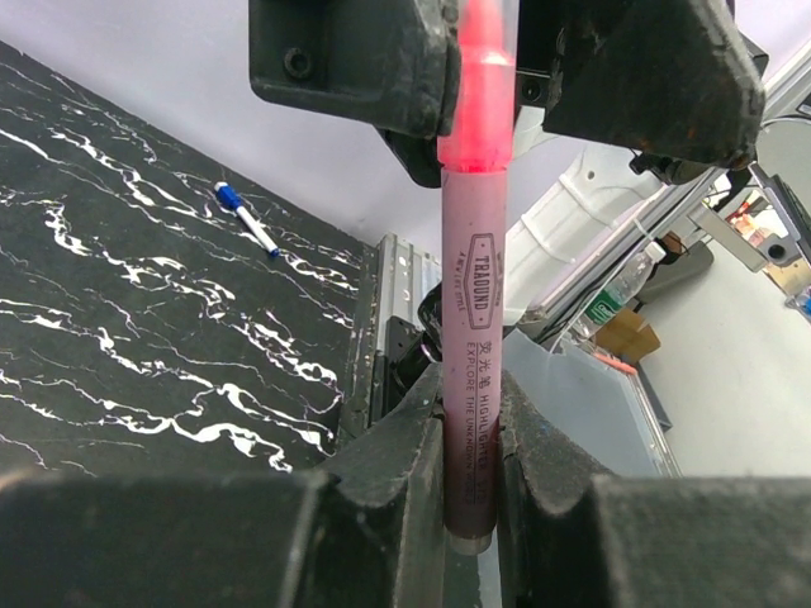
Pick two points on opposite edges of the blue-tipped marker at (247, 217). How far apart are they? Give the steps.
Real span ≈ 10.5 cm
Opposite edges: (215, 184), (279, 251)
Span in pixels = √((279 - 215)² + (251 - 184)²) = 93 px
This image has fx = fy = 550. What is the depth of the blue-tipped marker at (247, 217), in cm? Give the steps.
Distance = focal length · real span / span in pixels = 550 · 10.5 / 93 = 62.1 cm
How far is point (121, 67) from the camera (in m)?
0.63
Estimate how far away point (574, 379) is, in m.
0.90
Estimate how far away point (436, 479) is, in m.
0.10
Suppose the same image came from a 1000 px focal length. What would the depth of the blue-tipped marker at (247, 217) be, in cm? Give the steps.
Distance = focal length · real span / span in pixels = 1000 · 10.5 / 93 = 112.9 cm
